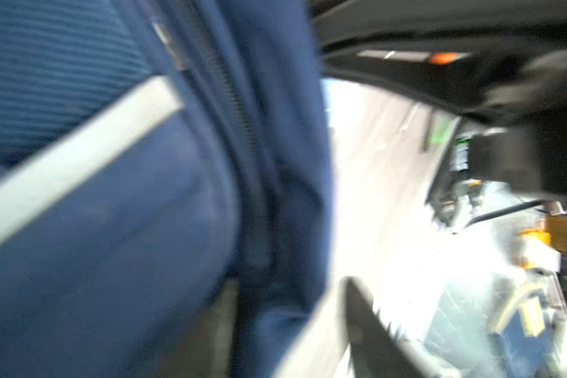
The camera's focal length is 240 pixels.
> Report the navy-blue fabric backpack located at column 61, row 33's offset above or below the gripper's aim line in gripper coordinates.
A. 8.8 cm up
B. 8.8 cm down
A
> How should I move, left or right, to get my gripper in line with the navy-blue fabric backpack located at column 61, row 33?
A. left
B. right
A
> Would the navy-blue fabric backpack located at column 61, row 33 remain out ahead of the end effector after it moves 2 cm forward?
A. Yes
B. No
B
